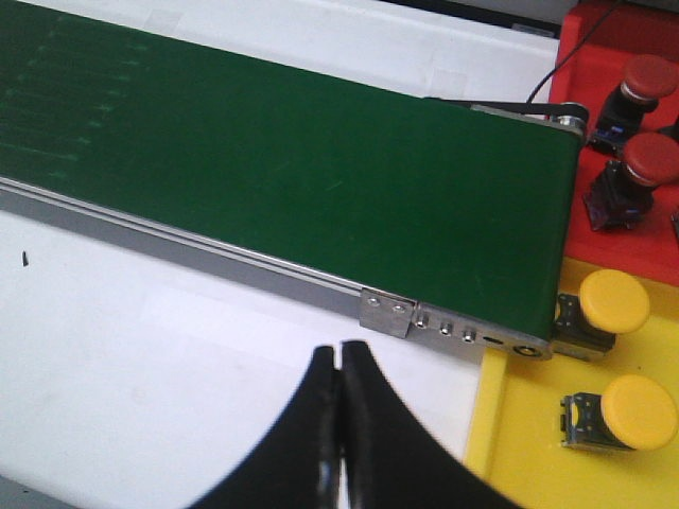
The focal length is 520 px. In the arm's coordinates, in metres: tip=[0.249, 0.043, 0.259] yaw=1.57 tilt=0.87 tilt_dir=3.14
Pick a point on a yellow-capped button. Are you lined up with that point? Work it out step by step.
Yellow-capped button: at (640, 414)
Spot straight below the gripper: (349, 471)
Gap right in the image ≈ 0.149 m
Gap up in the image ≈ 0.024 m
Image right, in the arm's axes = (cos(yaw), sin(yaw)) = (cos(1.57), sin(1.57)) = (0.001, 1.000)
Image up, in the arm's axes = (-sin(yaw), cos(yaw)) = (-1.000, 0.001)
Move = gap right * image right + gap up * image up = 0.149 * (0.001, 1.000) + 0.024 * (-1.000, 0.001) = (-0.024, 0.149) m
New position = tip + move = (0.249, 0.043) + (-0.024, 0.149) = (0.225, 0.192) m
Distance to move = sqrt((-0.024)^2 + 0.149^2) = 0.151 m
Lined up (within 0.02 m)? 0.151 >= 0.02, so no
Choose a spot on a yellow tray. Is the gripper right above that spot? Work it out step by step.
Yellow tray: at (515, 451)
Spot straight below the gripper: (349, 471)
Gap right in the image ≈ 0.105 m
Gap up in the image ≈ 0.017 m
Image right, in the arm's axes = (cos(yaw), sin(yaw)) = (cos(1.57), sin(1.57)) = (0.001, 1.000)
Image up, in the arm's axes = (-sin(yaw), cos(yaw)) = (-1.000, 0.001)
Move = gap right * image right + gap up * image up = 0.105 * (0.001, 1.000) + 0.017 * (-1.000, 0.001) = (-0.017, 0.105) m
New position = tip + move = (0.249, 0.043) + (-0.017, 0.105) = (0.232, 0.148) m
Distance to move = sqrt((-0.017)^2 + 0.105^2) = 0.106 m
Lined up (within 0.02 m)? 0.106 >= 0.02, so no
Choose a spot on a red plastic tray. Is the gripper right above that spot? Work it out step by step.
Red plastic tray: at (644, 251)
Spot straight below the gripper: (349, 471)
Gap right in the image ≈ 0.221 m
Gap up in the image ≈ 0.153 m
Image right, in the arm's axes = (cos(yaw), sin(yaw)) = (cos(1.57), sin(1.57)) = (0.001, 1.000)
Image up, in the arm's axes = (-sin(yaw), cos(yaw)) = (-1.000, 0.001)
Move = gap right * image right + gap up * image up = 0.221 * (0.001, 1.000) + 0.153 * (-1.000, 0.001) = (-0.153, 0.221) m
New position = tip + move = (0.249, 0.043) + (-0.153, 0.221) = (0.096, 0.264) m
Distance to move = sqrt((-0.153)^2 + 0.221^2) = 0.269 m
Lined up (within 0.02 m)? 0.269 >= 0.02, so no
